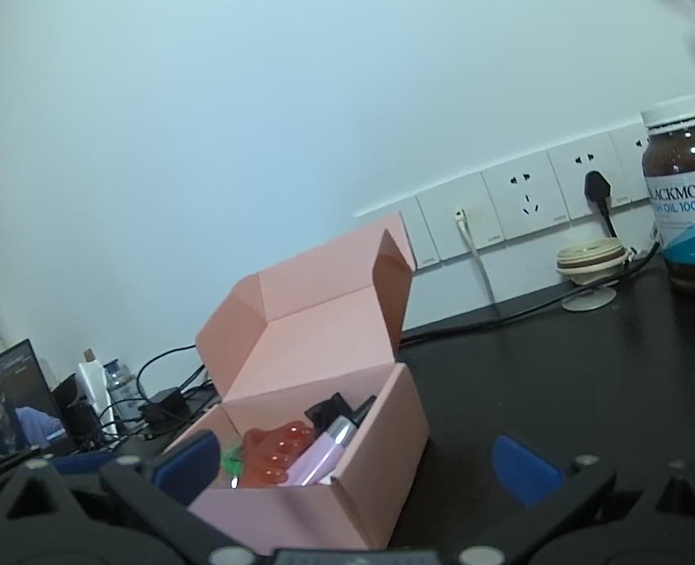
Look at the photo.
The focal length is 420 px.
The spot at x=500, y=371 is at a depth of 13 inches.
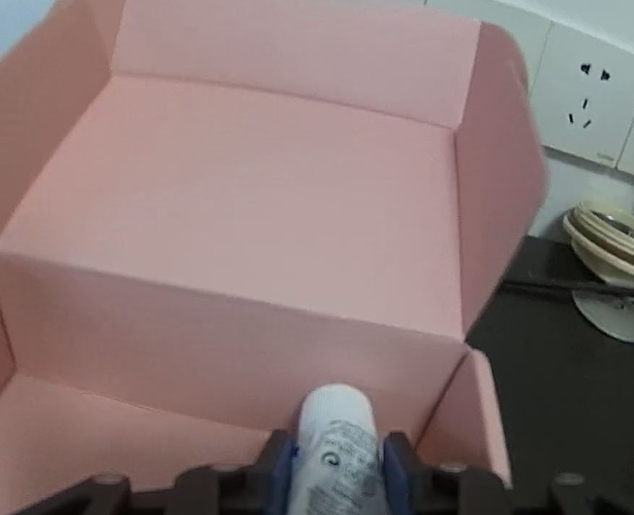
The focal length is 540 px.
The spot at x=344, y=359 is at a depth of 7 inches.
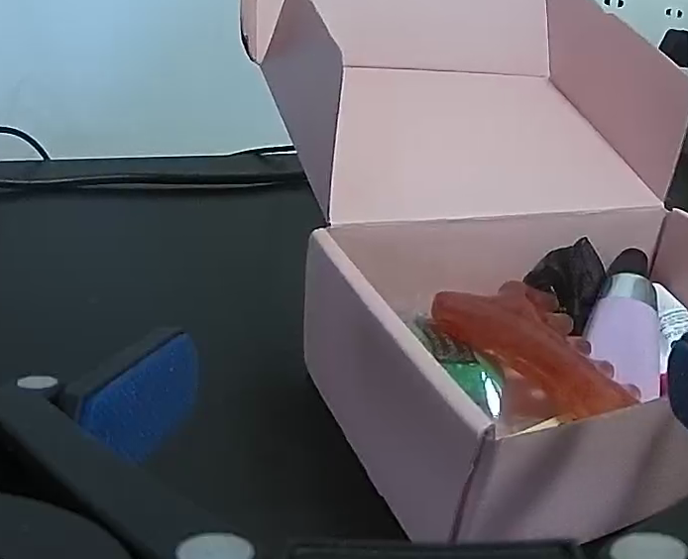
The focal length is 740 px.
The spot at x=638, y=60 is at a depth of 13 inches.
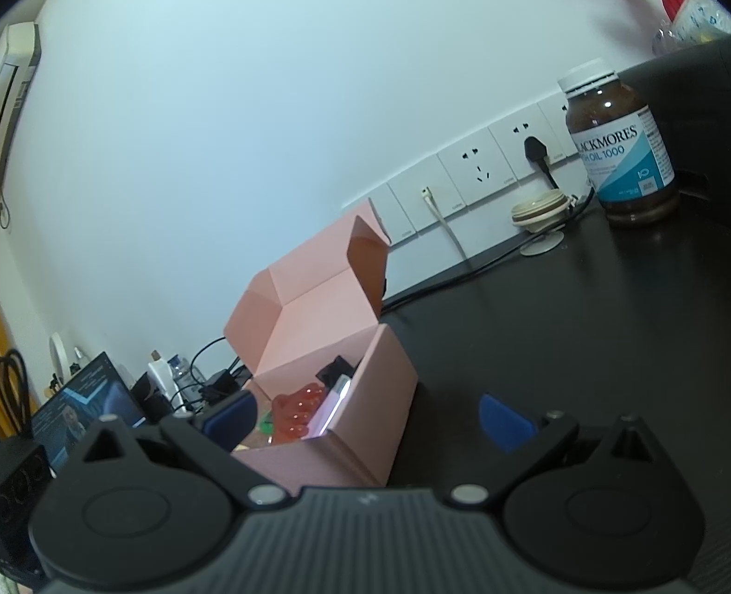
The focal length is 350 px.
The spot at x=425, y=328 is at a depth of 14 inches.
